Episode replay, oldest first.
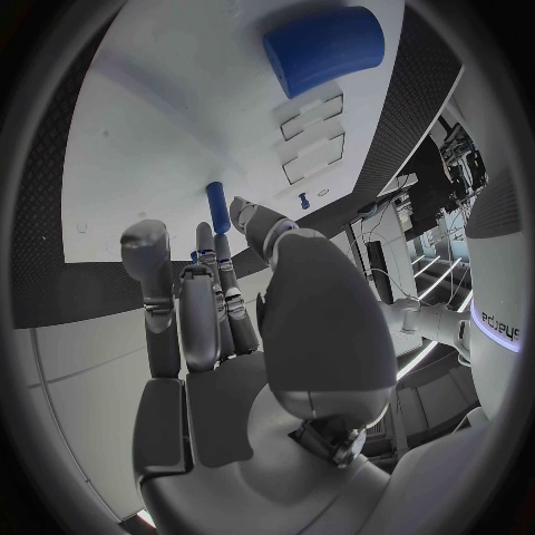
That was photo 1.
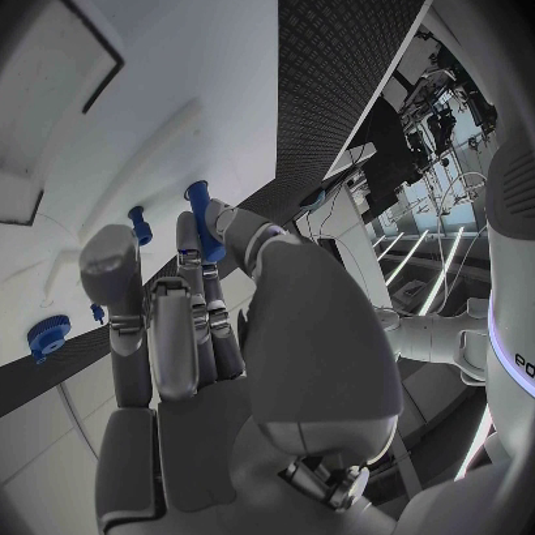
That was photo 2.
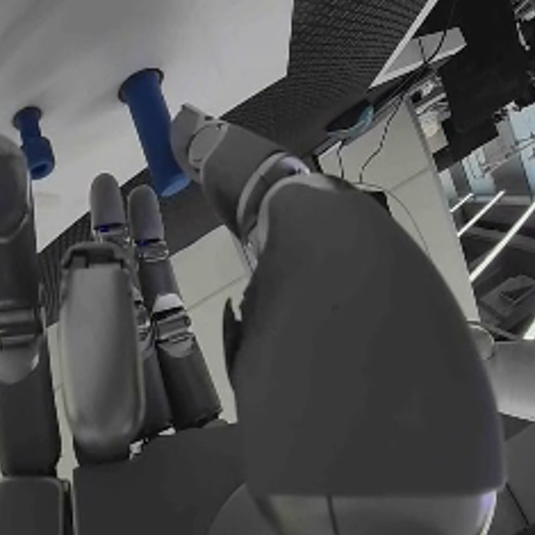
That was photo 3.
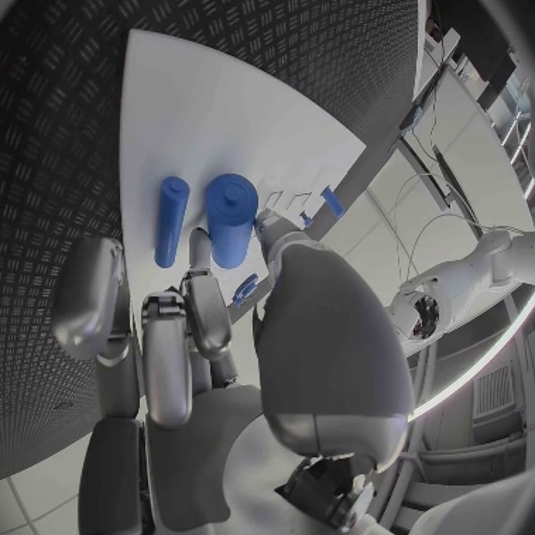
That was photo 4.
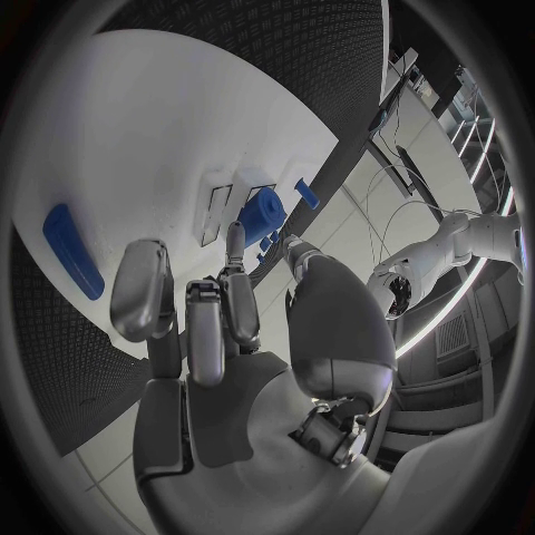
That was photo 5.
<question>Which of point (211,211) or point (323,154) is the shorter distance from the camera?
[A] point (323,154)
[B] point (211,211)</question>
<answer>B</answer>
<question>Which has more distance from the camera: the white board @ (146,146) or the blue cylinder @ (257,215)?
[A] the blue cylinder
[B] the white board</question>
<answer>A</answer>
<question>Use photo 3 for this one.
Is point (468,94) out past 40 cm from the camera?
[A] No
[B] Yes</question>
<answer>B</answer>
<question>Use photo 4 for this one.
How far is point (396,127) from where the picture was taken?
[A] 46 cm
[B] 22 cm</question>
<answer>A</answer>
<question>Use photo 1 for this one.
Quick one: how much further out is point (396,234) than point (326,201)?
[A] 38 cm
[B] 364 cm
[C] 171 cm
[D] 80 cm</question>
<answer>D</answer>
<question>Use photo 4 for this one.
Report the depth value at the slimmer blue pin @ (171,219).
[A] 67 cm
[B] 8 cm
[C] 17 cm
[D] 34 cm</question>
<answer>B</answer>
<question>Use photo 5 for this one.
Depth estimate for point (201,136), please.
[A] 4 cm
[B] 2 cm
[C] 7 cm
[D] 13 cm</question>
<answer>C</answer>
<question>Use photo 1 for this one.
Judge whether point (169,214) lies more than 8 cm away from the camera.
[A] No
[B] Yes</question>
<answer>B</answer>
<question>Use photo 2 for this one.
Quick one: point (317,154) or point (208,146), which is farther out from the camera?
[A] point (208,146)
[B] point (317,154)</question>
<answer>B</answer>
